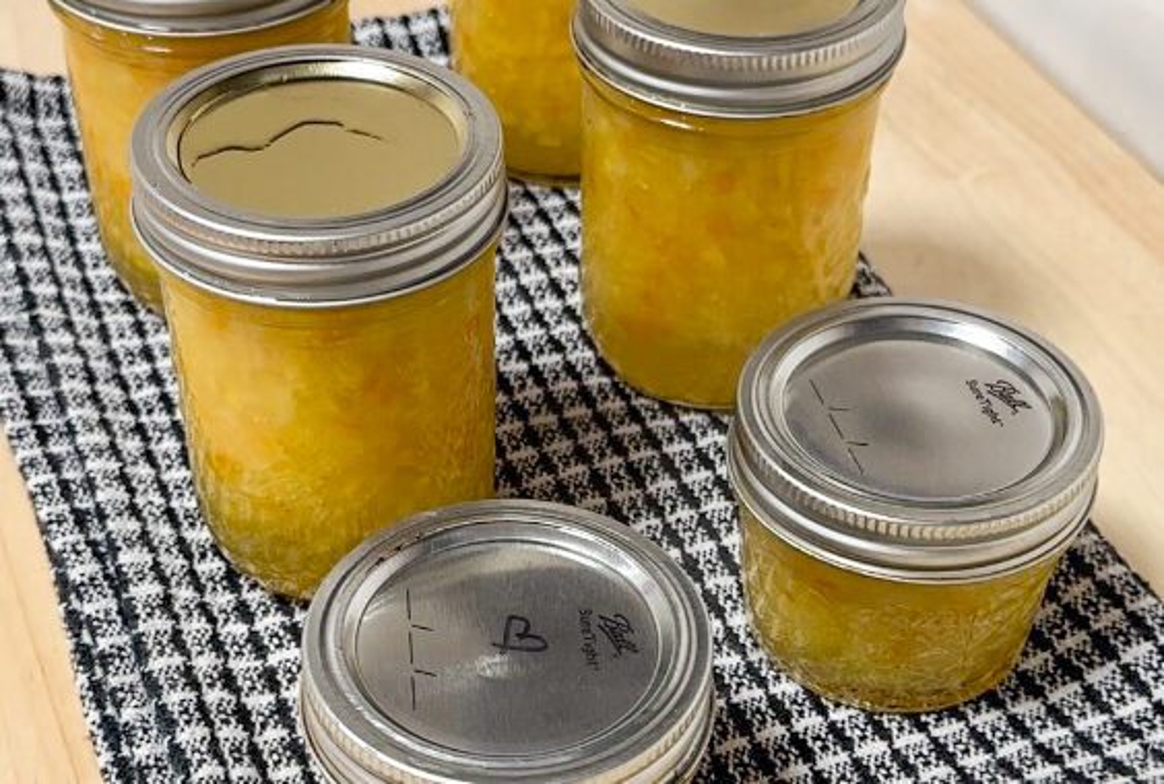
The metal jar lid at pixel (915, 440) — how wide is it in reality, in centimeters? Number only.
7.2
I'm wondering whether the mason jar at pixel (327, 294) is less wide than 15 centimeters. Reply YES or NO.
YES
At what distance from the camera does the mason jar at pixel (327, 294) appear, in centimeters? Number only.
53.6
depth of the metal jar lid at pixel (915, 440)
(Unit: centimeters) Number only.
55.3
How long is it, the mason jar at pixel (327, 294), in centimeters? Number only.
10.8
